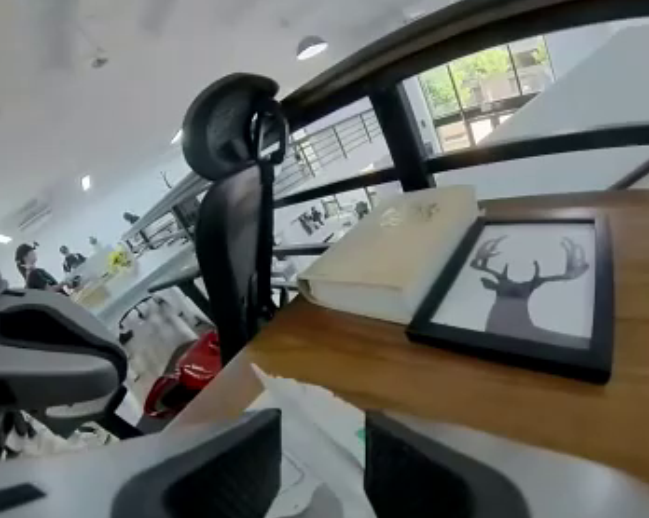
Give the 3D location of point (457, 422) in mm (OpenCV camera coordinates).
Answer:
(86, 105, 156)

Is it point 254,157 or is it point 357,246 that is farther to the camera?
point 254,157

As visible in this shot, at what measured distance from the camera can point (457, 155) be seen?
459 mm

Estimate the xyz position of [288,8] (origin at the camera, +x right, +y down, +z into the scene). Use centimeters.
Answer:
(-62.7, -426.0, 388.2)

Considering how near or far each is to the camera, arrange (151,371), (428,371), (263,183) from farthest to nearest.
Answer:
(151,371)
(263,183)
(428,371)

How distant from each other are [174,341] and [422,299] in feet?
8.319

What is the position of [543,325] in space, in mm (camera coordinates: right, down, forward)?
(160, 48, 172)

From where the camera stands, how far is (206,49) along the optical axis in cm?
391.9

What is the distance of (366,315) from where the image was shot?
0.948 feet

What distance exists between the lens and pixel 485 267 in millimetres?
255

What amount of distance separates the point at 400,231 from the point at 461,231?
0.240ft

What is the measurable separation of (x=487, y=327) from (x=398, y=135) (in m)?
0.416

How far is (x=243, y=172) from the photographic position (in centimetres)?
40.9

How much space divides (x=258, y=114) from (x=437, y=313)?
0.449m

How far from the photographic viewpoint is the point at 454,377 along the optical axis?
7.27 inches

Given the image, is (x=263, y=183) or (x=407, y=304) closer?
(x=407, y=304)

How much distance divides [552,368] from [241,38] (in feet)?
18.967

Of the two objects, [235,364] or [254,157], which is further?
[254,157]

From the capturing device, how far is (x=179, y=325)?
2.482 metres

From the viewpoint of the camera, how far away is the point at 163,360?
205.6 centimetres

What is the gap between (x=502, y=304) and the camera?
207mm

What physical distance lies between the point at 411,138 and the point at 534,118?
148.7 cm

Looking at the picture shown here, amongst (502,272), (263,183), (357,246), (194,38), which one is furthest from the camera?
(194,38)
